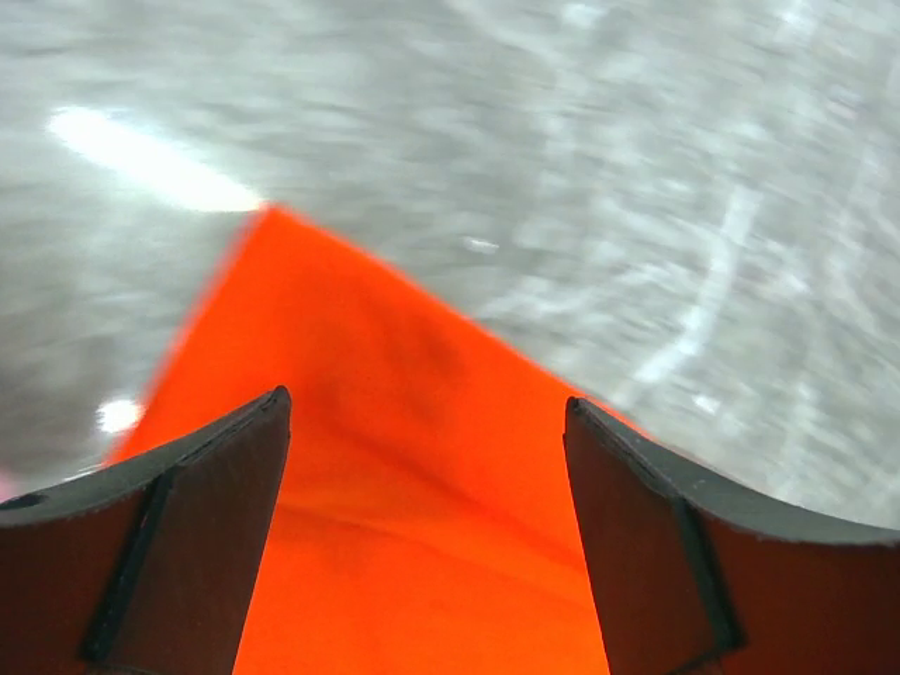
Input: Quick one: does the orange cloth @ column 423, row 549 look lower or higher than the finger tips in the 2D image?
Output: lower
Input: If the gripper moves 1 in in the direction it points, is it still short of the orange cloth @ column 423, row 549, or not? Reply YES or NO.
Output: NO
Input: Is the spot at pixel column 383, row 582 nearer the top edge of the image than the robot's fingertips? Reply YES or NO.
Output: NO
